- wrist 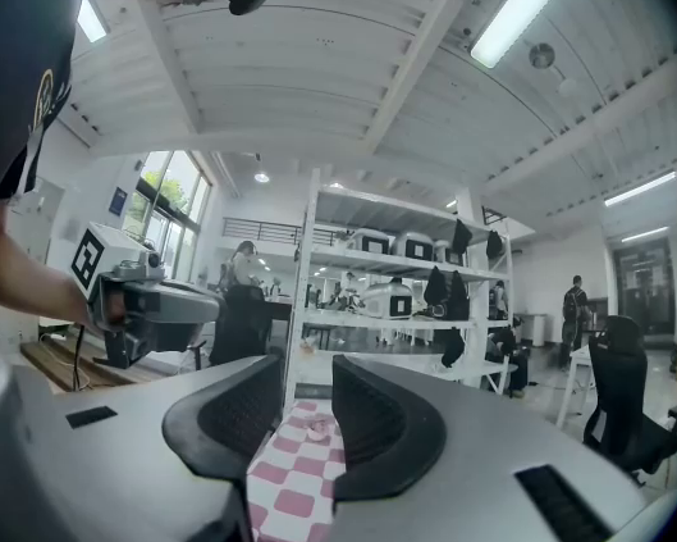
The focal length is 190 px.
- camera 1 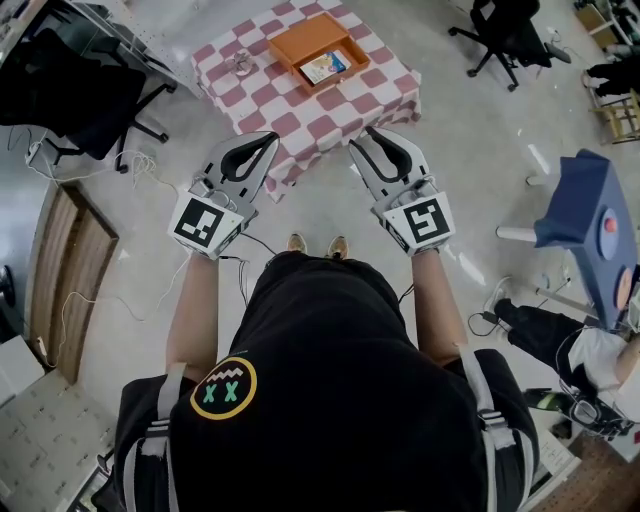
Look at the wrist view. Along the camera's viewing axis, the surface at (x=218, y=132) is 1.5 m out.
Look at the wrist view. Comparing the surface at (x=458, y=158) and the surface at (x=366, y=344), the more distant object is the surface at (x=366, y=344).
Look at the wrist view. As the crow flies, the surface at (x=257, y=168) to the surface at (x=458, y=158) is 5.6 m.
